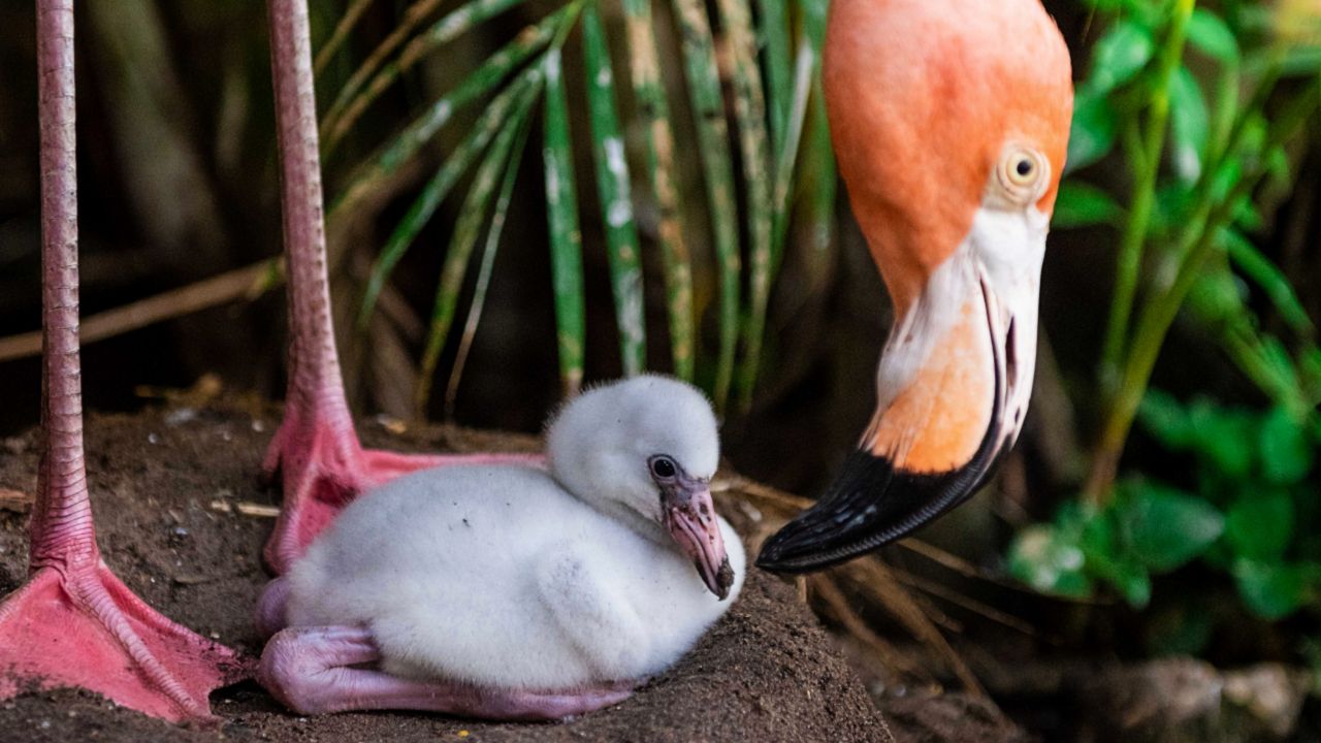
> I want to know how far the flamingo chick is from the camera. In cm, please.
50.5 centimetres
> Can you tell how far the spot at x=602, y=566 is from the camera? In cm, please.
50.9 centimetres
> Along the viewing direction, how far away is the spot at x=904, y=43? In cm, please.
53.2 centimetres
